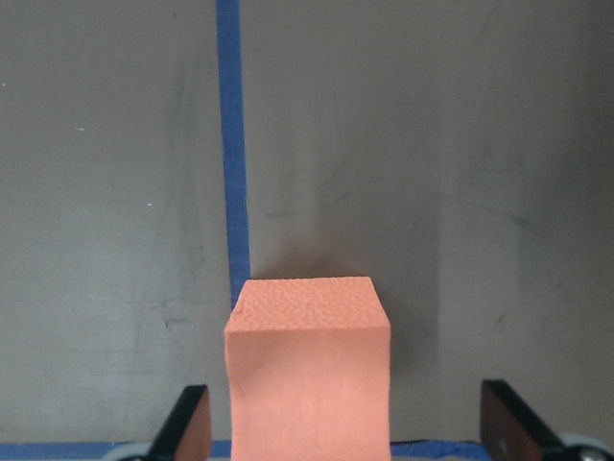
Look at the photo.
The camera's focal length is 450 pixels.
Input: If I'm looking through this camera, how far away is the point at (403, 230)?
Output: about 8.2 in
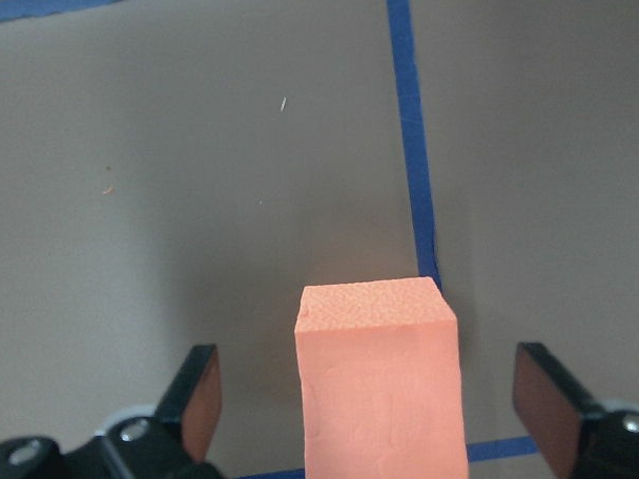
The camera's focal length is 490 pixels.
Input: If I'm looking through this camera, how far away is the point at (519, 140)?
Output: about 8.6 in
